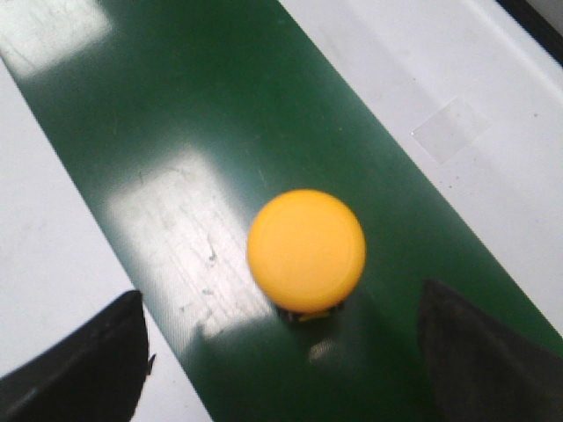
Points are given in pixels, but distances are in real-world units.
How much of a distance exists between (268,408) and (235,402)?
0.015 m

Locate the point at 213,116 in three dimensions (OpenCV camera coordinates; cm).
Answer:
(-3.4, -4.4, 22.8)

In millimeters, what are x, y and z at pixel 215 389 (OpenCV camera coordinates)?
(-28, 82, 191)

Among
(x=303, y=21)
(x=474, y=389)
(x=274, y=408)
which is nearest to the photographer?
(x=474, y=389)

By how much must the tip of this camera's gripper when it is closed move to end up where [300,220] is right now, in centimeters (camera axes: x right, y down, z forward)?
(0.4, -2.6, 2.0)

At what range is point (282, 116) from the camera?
22.8 cm

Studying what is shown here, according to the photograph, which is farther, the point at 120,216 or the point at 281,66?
the point at 281,66

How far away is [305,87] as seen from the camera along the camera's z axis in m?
0.232

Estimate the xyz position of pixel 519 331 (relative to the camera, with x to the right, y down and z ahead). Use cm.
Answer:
(10.7, 5.8, 19.4)

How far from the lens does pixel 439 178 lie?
0.291 metres

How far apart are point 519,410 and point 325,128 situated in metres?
0.171

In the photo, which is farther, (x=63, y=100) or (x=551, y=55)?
(x=551, y=55)

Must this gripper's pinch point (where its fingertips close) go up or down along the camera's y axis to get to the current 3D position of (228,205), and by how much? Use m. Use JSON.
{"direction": "up", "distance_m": 0.030}

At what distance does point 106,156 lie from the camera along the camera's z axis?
0.729ft

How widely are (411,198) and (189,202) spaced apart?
4.31 inches

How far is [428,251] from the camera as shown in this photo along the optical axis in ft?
0.676

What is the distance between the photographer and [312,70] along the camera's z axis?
9.25 inches

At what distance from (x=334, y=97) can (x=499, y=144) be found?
0.139m

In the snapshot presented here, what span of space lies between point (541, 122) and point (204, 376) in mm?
275

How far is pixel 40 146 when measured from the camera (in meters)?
0.302

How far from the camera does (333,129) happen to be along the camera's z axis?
0.225 meters

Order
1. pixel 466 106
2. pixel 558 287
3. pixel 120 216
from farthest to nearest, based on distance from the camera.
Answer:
pixel 466 106 → pixel 558 287 → pixel 120 216

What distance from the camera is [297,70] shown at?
23.5 cm

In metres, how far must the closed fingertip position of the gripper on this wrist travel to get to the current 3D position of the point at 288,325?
0.086

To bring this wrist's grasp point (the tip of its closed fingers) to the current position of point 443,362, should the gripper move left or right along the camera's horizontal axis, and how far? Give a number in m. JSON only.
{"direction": "right", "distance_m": 0.035}

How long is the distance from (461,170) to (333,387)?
17.4 centimetres
